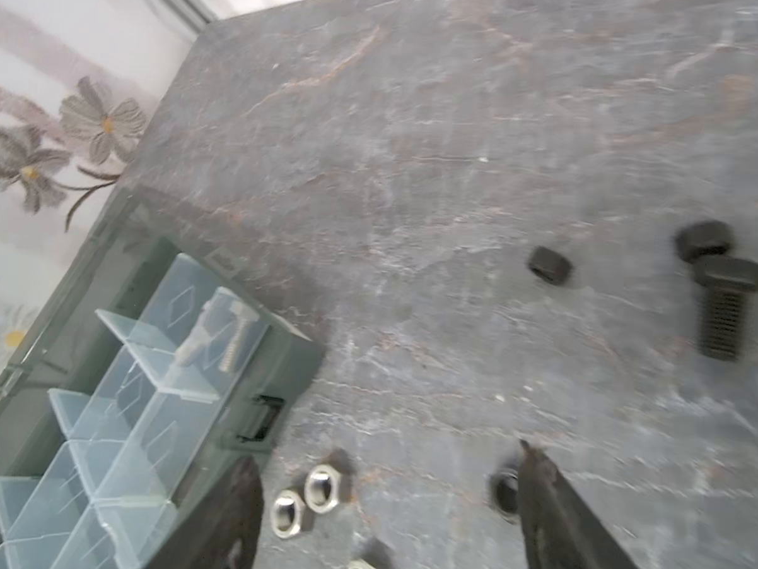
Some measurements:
Question: From the gripper, is the black hex-head bolt near (722, 307) toward the right or left edge of the image?
1. left
2. right
Answer: 2

Question: Which way across the photo must the black nut near (504, 491) be dragged so that it reaches the black hex-head bolt near (722, 307)? Pick right or left.
1. left
2. right
Answer: 2

Question: To reach the black hex-head bolt near (722, 307) in this image, which way should the black nut near (504, 491) go vertically?
1. up
2. down
Answer: 1

